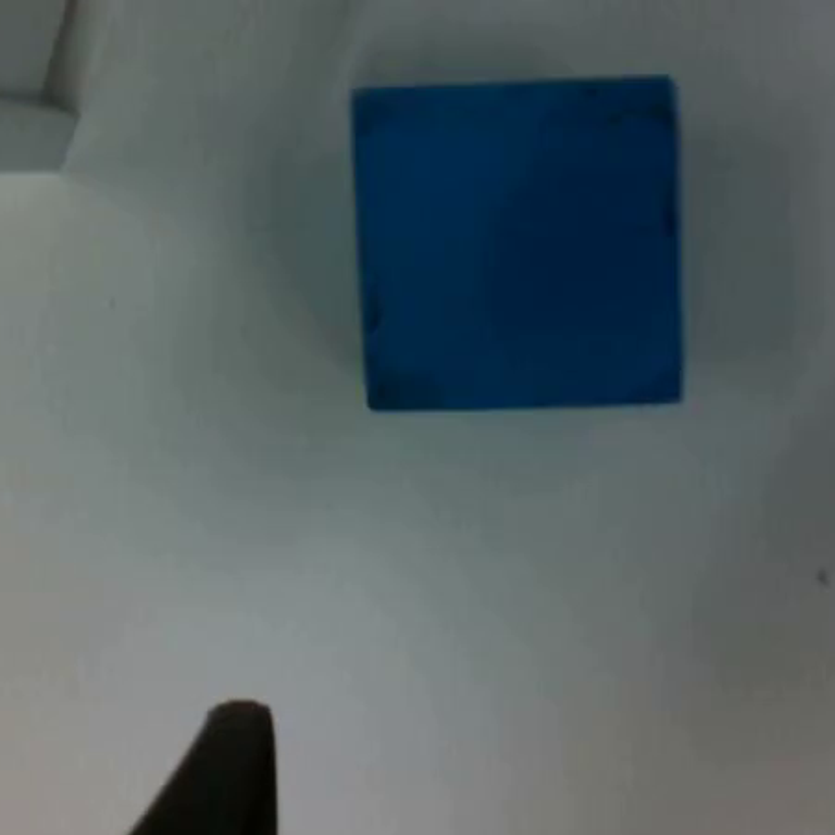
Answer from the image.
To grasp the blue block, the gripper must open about 49 mm.
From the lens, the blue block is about 174 mm away.
